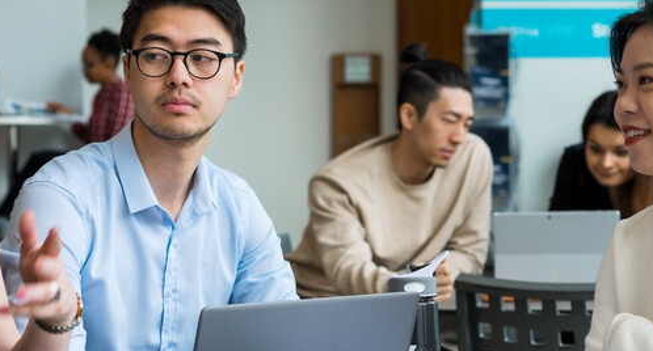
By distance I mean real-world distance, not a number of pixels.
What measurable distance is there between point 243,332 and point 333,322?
0.44 ft

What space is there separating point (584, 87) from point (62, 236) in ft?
16.0

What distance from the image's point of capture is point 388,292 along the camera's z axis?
5.16 ft

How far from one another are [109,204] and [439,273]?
1.02 m

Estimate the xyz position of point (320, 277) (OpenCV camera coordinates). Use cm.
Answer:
(-2, 31, 362)

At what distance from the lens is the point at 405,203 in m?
3.59

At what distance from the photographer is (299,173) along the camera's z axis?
8542mm

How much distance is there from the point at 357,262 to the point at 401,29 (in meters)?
5.44

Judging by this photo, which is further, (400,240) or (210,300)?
(400,240)

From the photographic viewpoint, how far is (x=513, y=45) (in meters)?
6.18

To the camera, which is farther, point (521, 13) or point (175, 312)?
point (521, 13)

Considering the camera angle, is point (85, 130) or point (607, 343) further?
point (85, 130)

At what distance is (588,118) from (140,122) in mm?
2016

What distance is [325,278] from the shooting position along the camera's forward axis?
3.60m

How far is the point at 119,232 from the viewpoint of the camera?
79.4 inches

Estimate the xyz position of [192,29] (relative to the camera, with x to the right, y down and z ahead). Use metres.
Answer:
(-0.24, -0.26, 2.10)

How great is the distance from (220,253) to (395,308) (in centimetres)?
65

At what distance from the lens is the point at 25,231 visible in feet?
4.56

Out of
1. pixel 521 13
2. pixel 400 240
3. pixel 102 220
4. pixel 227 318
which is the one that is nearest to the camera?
pixel 227 318

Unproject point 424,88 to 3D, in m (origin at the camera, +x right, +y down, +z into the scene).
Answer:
(0.31, -0.27, 3.74)

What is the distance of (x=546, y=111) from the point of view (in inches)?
250

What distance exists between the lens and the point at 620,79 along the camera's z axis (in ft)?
5.69

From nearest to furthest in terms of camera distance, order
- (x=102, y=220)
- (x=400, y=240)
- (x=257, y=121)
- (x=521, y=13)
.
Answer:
(x=102, y=220)
(x=400, y=240)
(x=521, y=13)
(x=257, y=121)
